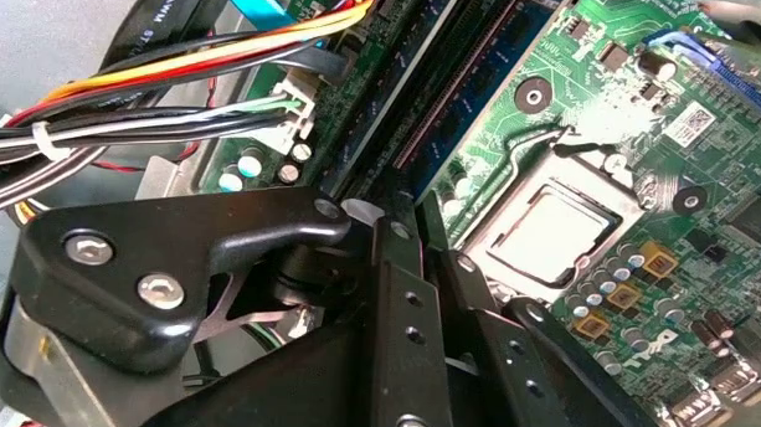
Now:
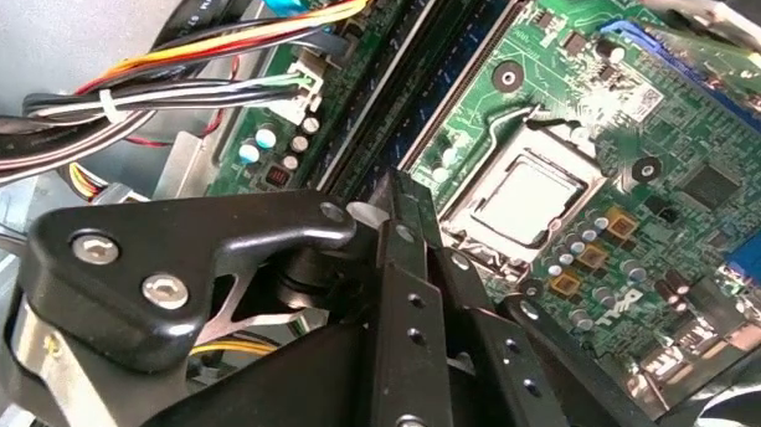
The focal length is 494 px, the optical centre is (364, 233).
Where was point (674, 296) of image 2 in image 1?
[716, 340]
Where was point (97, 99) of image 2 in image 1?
[30, 135]
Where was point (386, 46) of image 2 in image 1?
[391, 60]
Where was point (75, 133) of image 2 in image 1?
[9, 172]
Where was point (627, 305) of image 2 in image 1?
[659, 347]
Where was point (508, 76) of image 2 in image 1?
[533, 95]
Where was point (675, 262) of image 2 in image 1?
[717, 301]
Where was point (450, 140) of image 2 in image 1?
[463, 168]
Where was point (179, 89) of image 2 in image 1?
[134, 121]
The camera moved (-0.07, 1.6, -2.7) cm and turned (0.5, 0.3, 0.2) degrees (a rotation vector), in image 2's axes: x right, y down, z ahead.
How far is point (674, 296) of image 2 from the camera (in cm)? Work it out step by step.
In image 1: (716, 340)
Lens distortion: small
With the camera's turn undone = (716, 340) rotated by (-0.5, -0.3, -0.2) degrees = (713, 343)
Parallax in y = 343 - 296 = 47 px
Pixels from centre = 343 - 233 = 110 px
Depth = (focal length * move down - pixels from centre * move ahead) / parallax = (494 * 1.6 - 110 * (-2.7)) / 47 = (790.4 - (-297)) / 47 = 1087.4 / 47 = 23.1 cm
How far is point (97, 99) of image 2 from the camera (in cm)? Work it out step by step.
In image 1: (30, 135)
Lens distortion: small
With the camera's turn undone = (30, 135) rotated by (-0.5, -0.3, -0.2) degrees = (26, 140)
Parallax in x = 26 - 97 = -71 px
Pixels from centre = 26 - 364 = -338 px
Depth = (focal length * move right - pixels from centre * move ahead) / parallax = (494 * (-0.07) - (-338) * (-2.7)) / (-71) = (-34.58 - 912.6) / (-71) = -947.18 / (-71) = 13.3 cm
